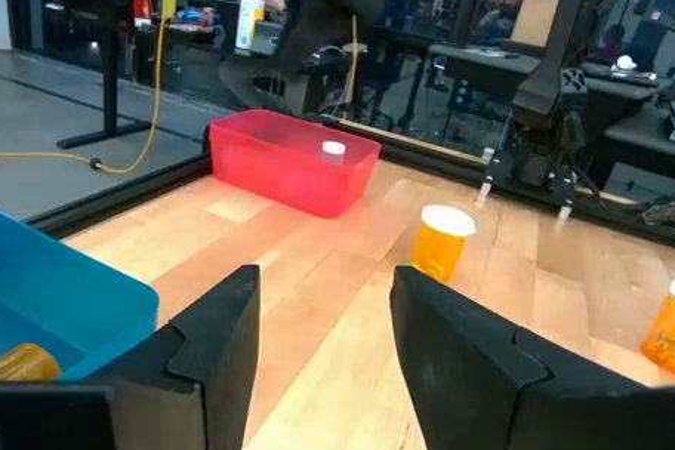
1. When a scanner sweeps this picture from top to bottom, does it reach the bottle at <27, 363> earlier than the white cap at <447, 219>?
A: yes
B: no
B
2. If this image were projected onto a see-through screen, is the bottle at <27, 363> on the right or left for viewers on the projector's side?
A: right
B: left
B
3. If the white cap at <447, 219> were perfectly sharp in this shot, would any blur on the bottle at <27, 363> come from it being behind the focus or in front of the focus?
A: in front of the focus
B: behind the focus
A
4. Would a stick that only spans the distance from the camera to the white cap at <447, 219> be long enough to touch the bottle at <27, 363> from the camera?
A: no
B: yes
B
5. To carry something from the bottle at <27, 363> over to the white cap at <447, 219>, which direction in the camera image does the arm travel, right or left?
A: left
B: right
B
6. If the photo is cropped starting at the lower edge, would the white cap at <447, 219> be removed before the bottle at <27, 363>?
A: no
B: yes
A
